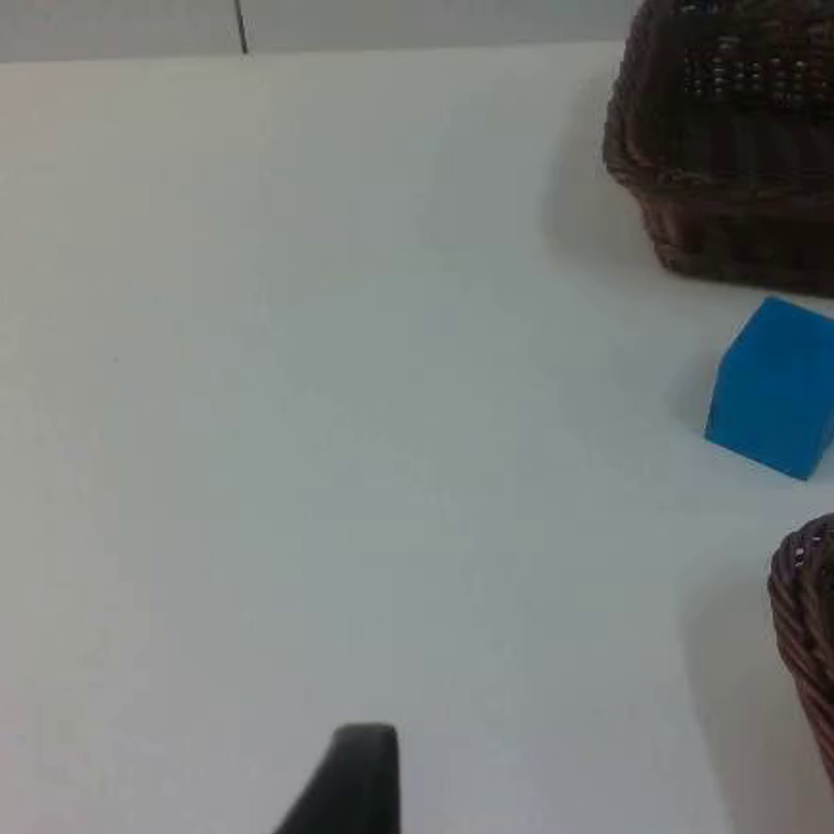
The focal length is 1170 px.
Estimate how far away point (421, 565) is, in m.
0.49
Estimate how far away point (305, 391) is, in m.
0.55
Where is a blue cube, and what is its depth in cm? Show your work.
Position in the image: (792, 368)
Endpoints: (754, 457), (815, 313)
Size in the image = sqrt((815 - 754)^2 + (457 - 313)^2) = 156 px
Actual size: about 6.7 cm
Distance from the camera = focal length * actual size / size in the image = 1170 * 6.7 / 156 = 50.2 cm
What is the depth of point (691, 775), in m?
0.42
